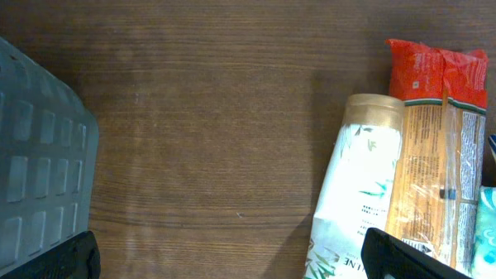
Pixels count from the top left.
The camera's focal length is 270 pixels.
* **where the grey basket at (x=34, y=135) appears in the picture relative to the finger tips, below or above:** Above.
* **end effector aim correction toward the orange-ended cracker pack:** 7.1 inches to the right; 1.1 inches up.
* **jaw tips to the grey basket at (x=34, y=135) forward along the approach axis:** 3.4 inches.
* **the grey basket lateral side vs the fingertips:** Left.
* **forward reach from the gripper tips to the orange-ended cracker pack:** 6.5 inches.
